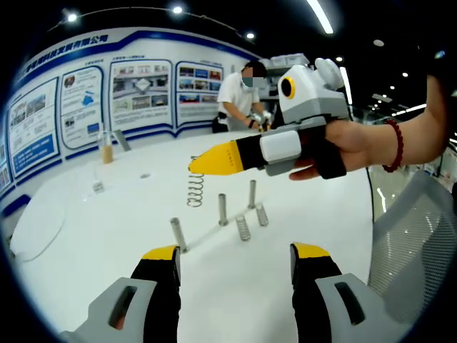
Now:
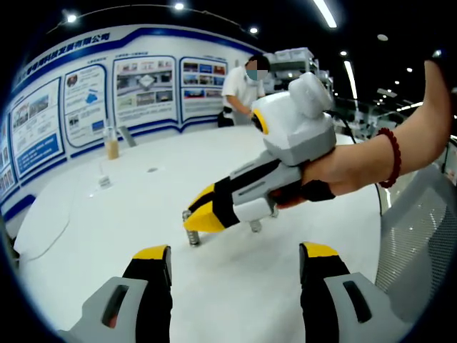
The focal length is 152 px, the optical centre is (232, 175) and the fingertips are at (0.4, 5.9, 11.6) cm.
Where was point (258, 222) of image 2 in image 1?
[247, 231]
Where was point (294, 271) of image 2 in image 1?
[285, 276]
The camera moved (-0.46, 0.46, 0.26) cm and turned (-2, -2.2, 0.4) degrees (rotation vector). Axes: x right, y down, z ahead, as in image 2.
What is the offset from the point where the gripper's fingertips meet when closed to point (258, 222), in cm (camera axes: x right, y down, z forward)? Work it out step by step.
Match in image 1: (247, 231)
Lens distortion: small
Without the rotation = (247, 231) rotated by (2, 2.2, -0.4) degrees = (253, 225)
Shift in x = 253 − 258 = -5 px, too small to triangulate
Depth by eye ≈ 22.6 cm
Right of the camera ≈ 4.1 cm
Down from the camera ≈ 7.4 cm
Offset = (right, down, depth) − fingertips = (4.1, 7.4, 22.6) − (0.4, 5.9, 11.6) = (3.7, 1.5, 11.0) cm
If I closed now, would that point be between the fingertips? no
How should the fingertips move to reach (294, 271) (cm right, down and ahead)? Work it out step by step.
Match in image 1: (285, 276)
Lens distortion: too large to triangulate
Depth by eye ≈ 14.7 cm
Right of the camera ≈ 7.6 cm
Down from the camera ≈ 11.8 cm
Offset = (right, down, depth) − fingertips = (7.6, 11.8, 14.7) − (0.4, 5.9, 11.6) = (7.2, 5.9, 3.1) cm
If I closed now, would that point be between the fingertips? no
